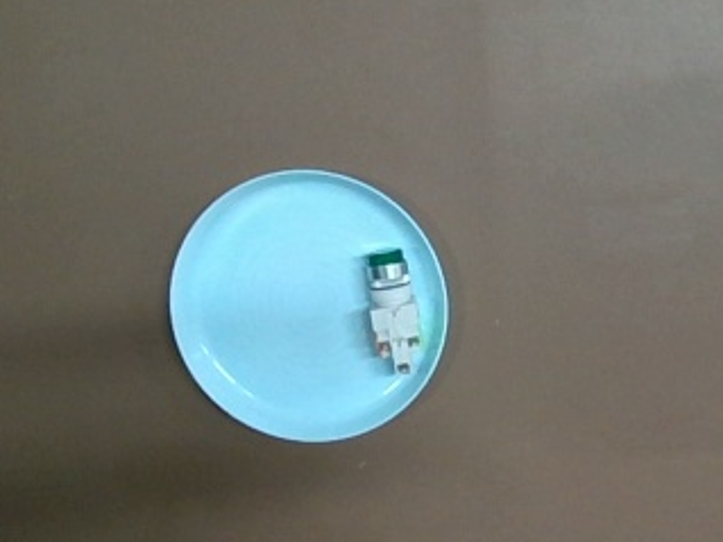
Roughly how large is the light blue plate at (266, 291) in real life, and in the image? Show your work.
Actual span ≈ 18.6 cm
Opposite edges: (171, 306), (447, 306)
Span in pixels = 447 − 171 = 276 px
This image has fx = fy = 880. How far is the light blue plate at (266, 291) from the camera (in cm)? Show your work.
Depth = focal length × actual span ÷ span in pixels = 880 × 18.6 ÷ 276 = 59.3 cm
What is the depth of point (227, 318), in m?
0.60
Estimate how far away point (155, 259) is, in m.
0.59
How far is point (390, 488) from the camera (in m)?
0.64
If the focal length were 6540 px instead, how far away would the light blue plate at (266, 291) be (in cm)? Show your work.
Depth = focal length × actual span ÷ span in pixels = 6540 × 18.6 ÷ 276 = 440.7 cm
